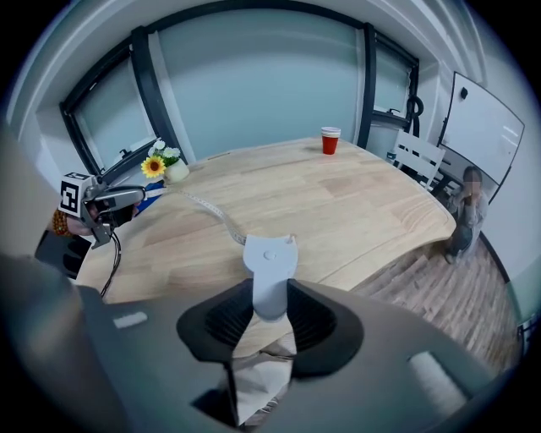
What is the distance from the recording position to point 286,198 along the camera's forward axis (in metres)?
0.300

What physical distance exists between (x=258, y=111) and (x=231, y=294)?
108.9 centimetres

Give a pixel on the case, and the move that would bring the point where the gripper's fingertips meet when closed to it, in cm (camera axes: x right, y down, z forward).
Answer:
[269, 275], offset (0.6, 0.0, 0.4)

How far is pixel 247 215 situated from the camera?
0.908 feet

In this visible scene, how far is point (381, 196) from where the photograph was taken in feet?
0.877

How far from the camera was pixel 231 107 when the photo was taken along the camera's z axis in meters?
0.718

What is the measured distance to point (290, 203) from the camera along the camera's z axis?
0.286 m

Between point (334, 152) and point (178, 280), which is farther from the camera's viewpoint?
point (334, 152)

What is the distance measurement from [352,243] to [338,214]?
7.1 cm

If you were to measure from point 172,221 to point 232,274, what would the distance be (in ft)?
0.797

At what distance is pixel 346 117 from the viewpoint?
0.900 m

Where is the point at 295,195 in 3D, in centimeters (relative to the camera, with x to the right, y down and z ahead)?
(6.2, -5.1, 30.2)

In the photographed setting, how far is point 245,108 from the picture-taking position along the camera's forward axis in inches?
29.36

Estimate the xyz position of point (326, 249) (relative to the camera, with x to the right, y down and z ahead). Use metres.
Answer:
(0.096, 0.054, 0.200)

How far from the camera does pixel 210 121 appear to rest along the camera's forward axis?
747 mm

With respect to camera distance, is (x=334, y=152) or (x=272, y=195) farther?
(x=334, y=152)

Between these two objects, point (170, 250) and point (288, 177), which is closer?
point (170, 250)

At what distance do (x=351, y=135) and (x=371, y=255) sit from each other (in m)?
1.418
